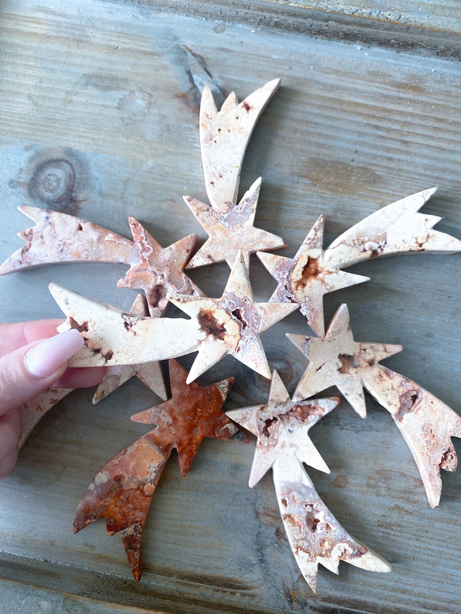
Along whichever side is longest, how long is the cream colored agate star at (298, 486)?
Around 71 mm, longest side.
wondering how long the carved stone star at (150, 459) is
Approximately 74 mm.
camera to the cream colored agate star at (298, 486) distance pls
Approximately 196 mm.
